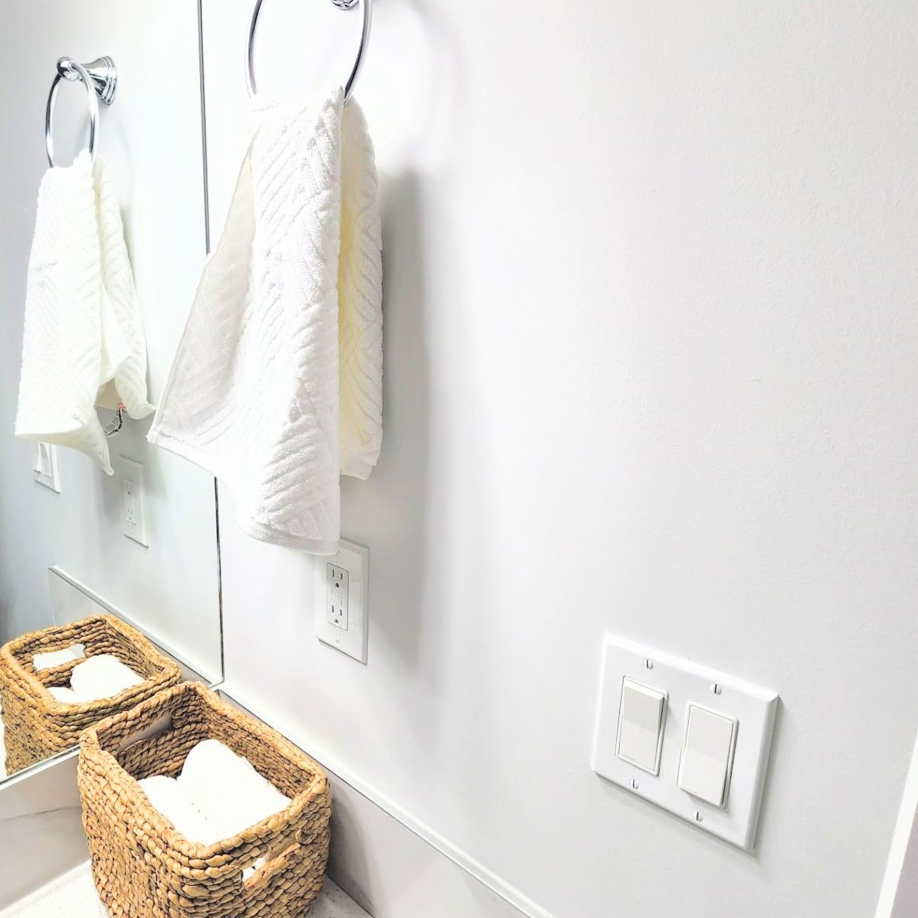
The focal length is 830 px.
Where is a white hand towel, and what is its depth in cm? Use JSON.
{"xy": [286, 329], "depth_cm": 58.7}
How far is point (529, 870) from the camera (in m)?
0.62
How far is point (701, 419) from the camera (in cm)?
49.3
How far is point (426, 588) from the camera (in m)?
0.65
